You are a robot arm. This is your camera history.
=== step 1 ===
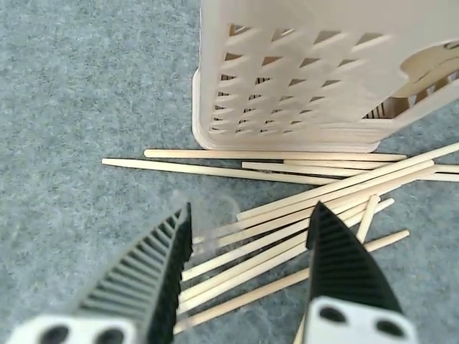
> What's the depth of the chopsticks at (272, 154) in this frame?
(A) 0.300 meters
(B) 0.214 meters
(B) 0.214 meters
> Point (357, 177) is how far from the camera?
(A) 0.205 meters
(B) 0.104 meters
(A) 0.205 meters
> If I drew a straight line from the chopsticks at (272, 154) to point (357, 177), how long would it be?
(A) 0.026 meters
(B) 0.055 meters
(B) 0.055 meters
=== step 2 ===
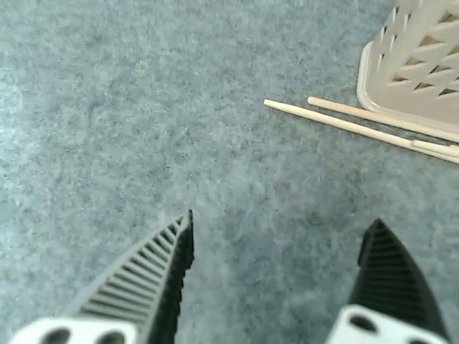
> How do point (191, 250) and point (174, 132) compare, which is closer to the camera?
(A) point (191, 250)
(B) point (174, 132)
(A) point (191, 250)
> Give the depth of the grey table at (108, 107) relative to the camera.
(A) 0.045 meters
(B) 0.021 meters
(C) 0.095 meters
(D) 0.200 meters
(D) 0.200 meters
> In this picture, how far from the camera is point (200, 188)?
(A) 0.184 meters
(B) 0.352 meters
(A) 0.184 meters
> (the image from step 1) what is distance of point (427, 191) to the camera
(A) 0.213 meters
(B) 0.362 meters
(A) 0.213 meters
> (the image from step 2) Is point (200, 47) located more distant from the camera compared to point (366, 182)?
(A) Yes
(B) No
(A) Yes
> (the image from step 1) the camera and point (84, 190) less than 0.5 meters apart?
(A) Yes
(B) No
(A) Yes
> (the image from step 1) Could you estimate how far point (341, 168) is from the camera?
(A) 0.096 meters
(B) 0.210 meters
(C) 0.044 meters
(B) 0.210 meters
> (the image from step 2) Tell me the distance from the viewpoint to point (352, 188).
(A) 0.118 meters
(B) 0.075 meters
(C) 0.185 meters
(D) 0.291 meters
(C) 0.185 meters
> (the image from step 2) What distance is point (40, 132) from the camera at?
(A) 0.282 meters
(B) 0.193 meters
(B) 0.193 meters
